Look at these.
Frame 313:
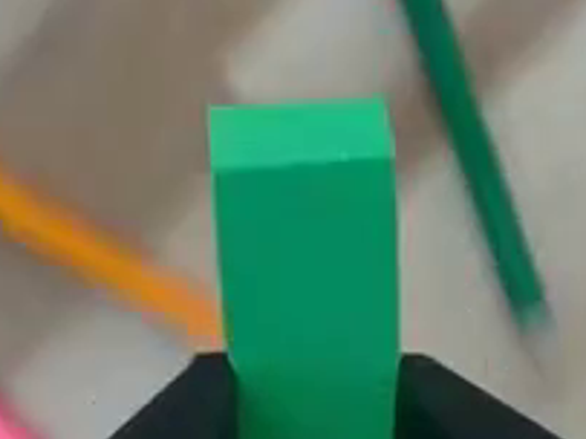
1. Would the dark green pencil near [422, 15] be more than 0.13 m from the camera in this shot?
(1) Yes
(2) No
(1)
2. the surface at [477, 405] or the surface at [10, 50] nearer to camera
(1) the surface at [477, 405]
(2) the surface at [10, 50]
(1)
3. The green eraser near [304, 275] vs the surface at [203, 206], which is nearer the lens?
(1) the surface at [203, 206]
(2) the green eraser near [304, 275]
(2)
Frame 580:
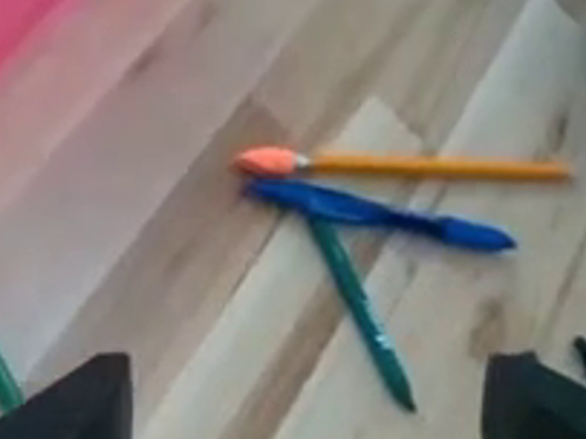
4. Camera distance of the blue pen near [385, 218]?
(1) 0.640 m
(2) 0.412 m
(2)
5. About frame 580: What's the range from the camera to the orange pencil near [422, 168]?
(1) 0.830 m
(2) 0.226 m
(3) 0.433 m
(3)
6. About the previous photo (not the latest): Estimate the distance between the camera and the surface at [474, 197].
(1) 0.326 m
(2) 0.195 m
(2)
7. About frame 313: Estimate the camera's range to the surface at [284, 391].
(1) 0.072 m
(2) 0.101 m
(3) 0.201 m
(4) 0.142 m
(2)
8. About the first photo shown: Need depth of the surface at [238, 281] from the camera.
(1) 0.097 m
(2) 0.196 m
(1)
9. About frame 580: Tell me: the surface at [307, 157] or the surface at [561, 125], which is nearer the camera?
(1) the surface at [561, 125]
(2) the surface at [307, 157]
(2)
